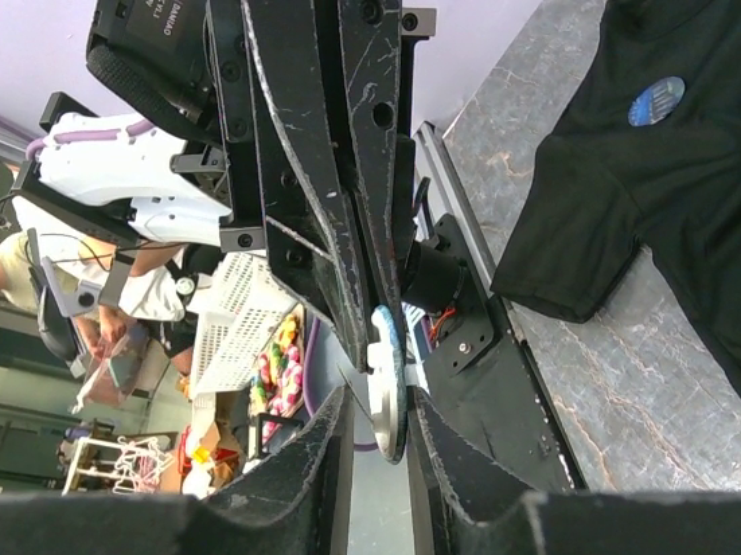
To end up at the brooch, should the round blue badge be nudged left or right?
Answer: Left.
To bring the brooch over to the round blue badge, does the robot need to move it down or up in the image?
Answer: Up.
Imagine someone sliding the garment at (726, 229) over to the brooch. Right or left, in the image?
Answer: Left.
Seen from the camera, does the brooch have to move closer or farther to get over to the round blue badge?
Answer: Farther.
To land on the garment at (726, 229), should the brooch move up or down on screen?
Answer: Up.
